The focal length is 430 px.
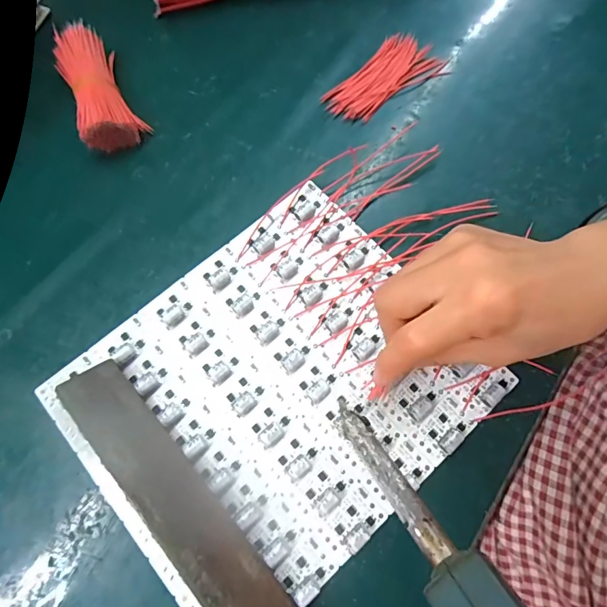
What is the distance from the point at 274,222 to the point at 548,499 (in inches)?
11.01

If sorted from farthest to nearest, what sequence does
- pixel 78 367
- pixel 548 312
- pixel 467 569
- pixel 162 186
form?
1. pixel 162 186
2. pixel 78 367
3. pixel 548 312
4. pixel 467 569

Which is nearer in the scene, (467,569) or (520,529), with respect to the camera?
(467,569)

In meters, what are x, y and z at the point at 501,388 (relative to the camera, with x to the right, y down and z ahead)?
(0.123, 0.053, 0.265)

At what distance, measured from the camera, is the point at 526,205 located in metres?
0.32

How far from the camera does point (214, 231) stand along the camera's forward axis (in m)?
0.31

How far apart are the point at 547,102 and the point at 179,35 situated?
12.41 inches

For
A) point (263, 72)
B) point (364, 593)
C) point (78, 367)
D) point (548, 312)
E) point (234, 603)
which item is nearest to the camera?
point (548, 312)

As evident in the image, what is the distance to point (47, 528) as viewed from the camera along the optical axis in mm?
252

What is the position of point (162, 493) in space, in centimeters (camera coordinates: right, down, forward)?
(-7.8, 10.5, 23.7)

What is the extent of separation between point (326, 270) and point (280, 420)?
10.7 cm

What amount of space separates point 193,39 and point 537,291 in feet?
1.15

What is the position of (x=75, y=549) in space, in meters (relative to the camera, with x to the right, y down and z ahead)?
(-0.132, 0.143, 0.248)

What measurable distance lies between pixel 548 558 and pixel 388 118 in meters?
0.35

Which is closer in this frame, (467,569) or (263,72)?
(467,569)

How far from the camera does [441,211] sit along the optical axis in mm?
311

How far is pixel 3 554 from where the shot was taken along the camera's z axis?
0.812ft

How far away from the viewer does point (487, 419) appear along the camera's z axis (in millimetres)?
269

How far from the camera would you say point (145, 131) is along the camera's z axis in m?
0.34

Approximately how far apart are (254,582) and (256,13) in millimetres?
433

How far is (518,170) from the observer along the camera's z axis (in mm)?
325

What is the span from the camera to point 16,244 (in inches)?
12.02

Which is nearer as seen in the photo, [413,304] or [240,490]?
[413,304]
